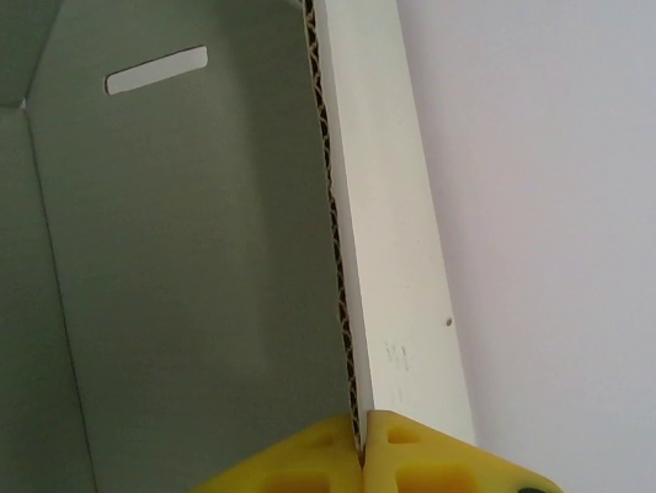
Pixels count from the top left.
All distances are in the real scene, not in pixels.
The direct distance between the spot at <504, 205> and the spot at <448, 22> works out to 6 inches.
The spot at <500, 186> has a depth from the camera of 16 inches.
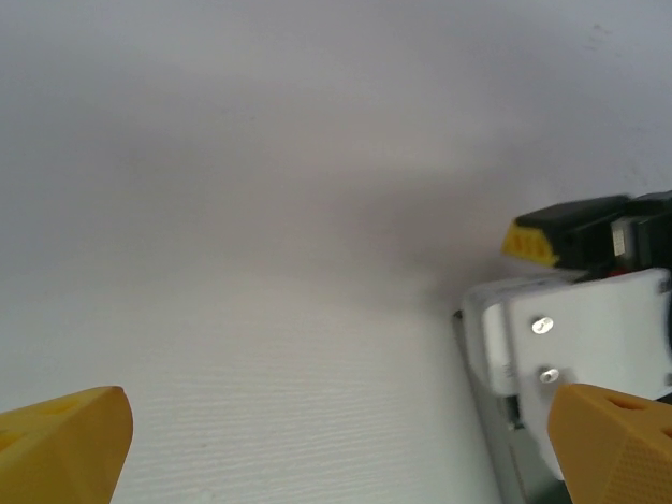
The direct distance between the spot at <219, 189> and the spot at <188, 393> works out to 4 inches.
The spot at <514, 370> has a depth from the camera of 6 inches.
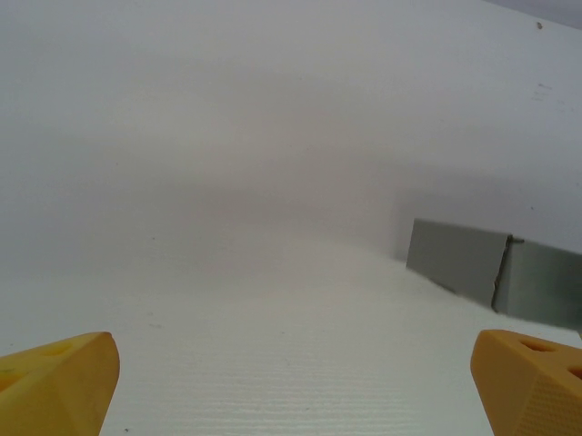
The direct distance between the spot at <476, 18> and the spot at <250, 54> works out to 13 inches.
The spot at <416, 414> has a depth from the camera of 10 inches.
